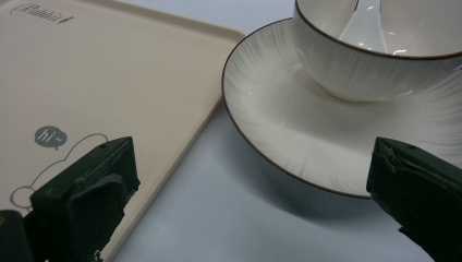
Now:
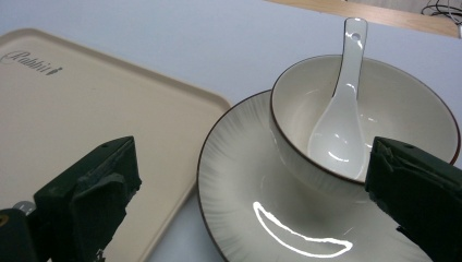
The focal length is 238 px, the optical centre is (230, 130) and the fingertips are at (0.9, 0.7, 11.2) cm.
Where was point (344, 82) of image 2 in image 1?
[365, 4]
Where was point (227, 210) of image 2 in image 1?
[253, 122]
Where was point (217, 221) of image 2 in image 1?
[246, 127]
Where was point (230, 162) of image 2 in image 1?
[250, 83]
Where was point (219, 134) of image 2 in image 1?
[239, 57]
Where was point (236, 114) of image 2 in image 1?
[255, 39]
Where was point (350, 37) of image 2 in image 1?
out of view
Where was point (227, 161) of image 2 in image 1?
[247, 82]
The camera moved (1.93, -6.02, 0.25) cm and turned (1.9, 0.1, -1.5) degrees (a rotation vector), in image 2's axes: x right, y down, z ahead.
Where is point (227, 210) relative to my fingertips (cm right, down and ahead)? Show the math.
Match in image 1: (253, 122)
Lens distortion: small
Corrected for the turn = (253, 122) rotated by (-1.9, -0.1, 1.5) degrees = (253, 130)
Disparity in y = 130 - 210 = -80 px
Pixels from centre = 130 - 130 = 0 px
Depth = (focal length * move down - pixels from centre * move ahead) / disparity = (238 * (-6.02) - 0 * 0.25) / (-80) = (-1432.76 - 0) / (-80) = -1432.76 / (-80) = 17.9 cm
Right of the camera = (x - centre x) * depth / focal length = (227 - 230) * 17.9 / 238 = -0.2 cm
Down from the camera = (y - centre y) * depth / focal length = (210 - 130) * 17.9 / 238 = 6.0 cm
From the fingertips = (right, down, depth) - fingertips = (-0.2, 6.0, 17.9) - (0.9, 0.7, 11.2) = (-1.1, 5.3, 6.7) cm
Between the fingers? no
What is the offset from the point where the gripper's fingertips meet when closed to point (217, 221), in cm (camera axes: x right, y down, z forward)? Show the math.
Match in image 1: (246, 127)
Lens distortion: small
Corrected for the turn = (246, 127) rotated by (-1.9, -0.1, 1.5) degrees = (246, 135)
Disparity in y = 135 - 221 = -86 px
Pixels from centre = 135 - 130 = 5 px
Depth = (focal length * move down - pixels from centre * move ahead) / disparity = (238 * (-6.02) - 5 * 0.25) / (-86) = (-1432.76 - 1.25) / (-86) = -1434.01 / (-86) = 16.7 cm
Right of the camera = (x - centre x) * depth / focal length = (217 - 230) * 16.7 / 238 = -0.9 cm
Down from the camera = (y - centre y) * depth / focal length = (221 - 130) * 16.7 / 238 = 6.4 cm
From the fingertips = (right, down, depth) - fingertips = (-0.9, 6.4, 16.7) - (0.9, 0.7, 11.2) = (-1.8, 5.7, 5.5) cm
Between the fingers? no
